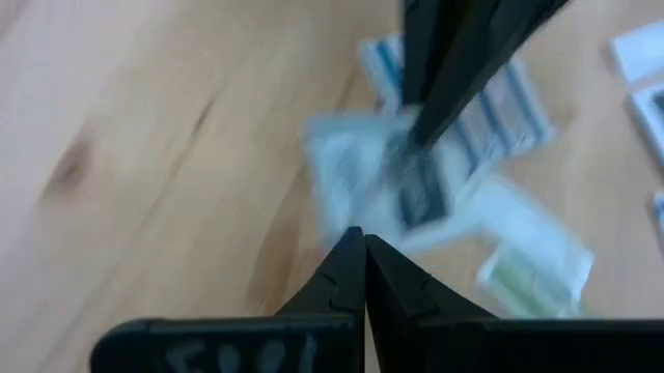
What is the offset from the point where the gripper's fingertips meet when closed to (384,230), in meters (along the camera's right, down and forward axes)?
(0.006, -0.005, 0.003)

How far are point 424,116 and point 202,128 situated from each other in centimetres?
7.1

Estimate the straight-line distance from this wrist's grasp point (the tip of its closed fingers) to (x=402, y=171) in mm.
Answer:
30

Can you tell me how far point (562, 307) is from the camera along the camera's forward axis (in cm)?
12.2

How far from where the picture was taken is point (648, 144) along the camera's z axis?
0.145 m

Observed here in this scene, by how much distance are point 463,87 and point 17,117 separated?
13.0 centimetres

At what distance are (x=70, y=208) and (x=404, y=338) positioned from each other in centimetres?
9.8

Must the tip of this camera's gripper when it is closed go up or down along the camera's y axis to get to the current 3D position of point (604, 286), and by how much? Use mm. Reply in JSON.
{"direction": "down", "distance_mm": 18}

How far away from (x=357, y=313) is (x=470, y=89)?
0.224 feet

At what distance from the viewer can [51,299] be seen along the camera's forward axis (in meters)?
0.091

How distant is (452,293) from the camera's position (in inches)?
2.67

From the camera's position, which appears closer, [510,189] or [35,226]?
[35,226]

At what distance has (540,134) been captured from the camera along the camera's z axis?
5.32 inches

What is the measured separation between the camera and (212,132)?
4.29 inches

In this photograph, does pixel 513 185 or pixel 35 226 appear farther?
pixel 513 185

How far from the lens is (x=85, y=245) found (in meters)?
0.095

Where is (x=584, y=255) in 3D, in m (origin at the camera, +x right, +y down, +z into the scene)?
(0.096, 0.025, 0.128)

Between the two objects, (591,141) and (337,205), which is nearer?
(337,205)

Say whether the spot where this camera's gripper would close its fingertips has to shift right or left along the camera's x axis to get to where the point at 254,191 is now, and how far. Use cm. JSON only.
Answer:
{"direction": "left", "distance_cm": 3.6}

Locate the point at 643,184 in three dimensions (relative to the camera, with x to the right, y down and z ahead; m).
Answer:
(0.130, -0.002, 0.140)

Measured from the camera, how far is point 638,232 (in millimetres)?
135

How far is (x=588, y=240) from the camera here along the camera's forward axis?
130 millimetres

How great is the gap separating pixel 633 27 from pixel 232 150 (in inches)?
7.55

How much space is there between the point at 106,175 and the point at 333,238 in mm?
72

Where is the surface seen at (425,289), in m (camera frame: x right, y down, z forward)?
(0.019, 0.021, 0.069)
